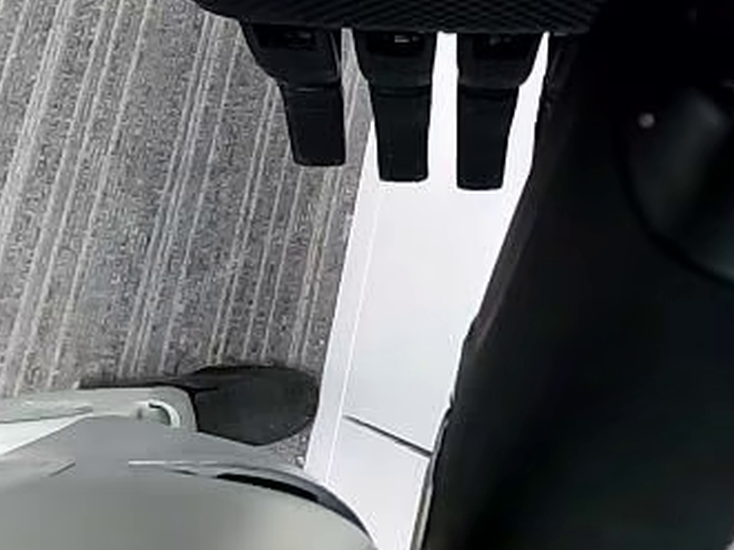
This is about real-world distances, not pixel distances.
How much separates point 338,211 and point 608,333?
2.356ft

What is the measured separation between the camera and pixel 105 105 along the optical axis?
0.704m

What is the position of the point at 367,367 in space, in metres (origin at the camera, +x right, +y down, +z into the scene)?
(0.002, 0.084, 0.628)

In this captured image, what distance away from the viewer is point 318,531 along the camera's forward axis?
0.370 ft

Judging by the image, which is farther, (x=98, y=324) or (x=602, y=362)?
(x=98, y=324)

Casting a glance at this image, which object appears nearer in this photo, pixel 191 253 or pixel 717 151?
pixel 717 151

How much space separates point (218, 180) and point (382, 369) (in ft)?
0.940

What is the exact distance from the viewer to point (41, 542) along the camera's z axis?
0.345 feet

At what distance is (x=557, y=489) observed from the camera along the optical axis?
0.209 ft

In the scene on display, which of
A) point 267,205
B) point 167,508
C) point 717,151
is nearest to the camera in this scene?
point 717,151

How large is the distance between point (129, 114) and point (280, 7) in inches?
27.10

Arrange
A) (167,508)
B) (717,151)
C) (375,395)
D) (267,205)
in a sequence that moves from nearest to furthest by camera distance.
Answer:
(717,151)
(167,508)
(375,395)
(267,205)

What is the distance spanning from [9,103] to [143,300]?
0.227 metres

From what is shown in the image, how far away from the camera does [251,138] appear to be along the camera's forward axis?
0.741 metres

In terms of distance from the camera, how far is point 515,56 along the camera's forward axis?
0.112 m

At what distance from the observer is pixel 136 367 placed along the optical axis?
2.304ft

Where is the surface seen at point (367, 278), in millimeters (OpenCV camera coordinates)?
(2, 2, 675)

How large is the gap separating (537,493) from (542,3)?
0.162 feet

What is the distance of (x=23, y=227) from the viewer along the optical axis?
26.86 inches

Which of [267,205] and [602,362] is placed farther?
[267,205]

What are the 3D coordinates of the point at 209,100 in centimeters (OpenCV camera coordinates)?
(-16.7, -18.9, 73.2)

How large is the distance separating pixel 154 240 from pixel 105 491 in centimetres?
62.5

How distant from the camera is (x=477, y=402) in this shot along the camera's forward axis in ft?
0.217
